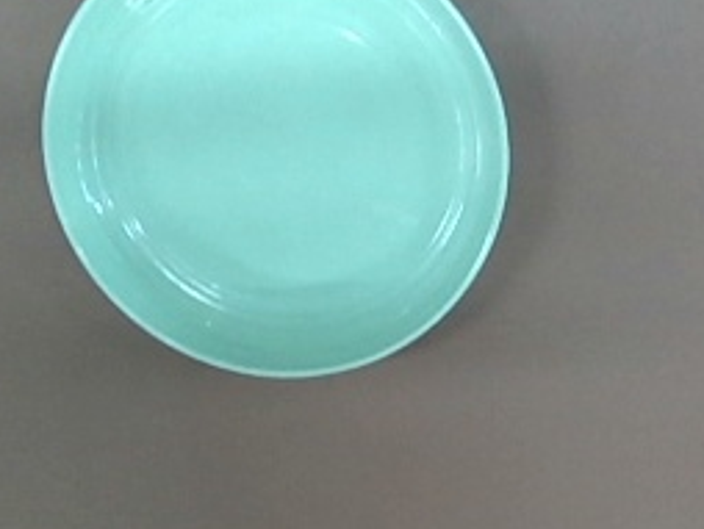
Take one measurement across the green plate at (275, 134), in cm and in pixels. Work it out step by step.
Physical span: about 19.6 cm
Edge pixels: (65, 40), (486, 250)
Span in pixels = sqrt((486 - 65)^2 + (250 - 40)^2) = 470 px
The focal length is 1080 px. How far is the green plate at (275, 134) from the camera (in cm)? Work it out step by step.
Depth = focal length * physical span / span in pixels = 1080 * 19.6 / 470 = 45.0 cm
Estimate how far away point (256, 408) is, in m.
0.521
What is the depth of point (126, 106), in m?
0.469
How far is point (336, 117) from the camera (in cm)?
47.4
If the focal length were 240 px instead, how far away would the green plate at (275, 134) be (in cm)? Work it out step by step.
Depth = focal length * physical span / span in pixels = 240 * 19.6 / 470 = 10.0 cm
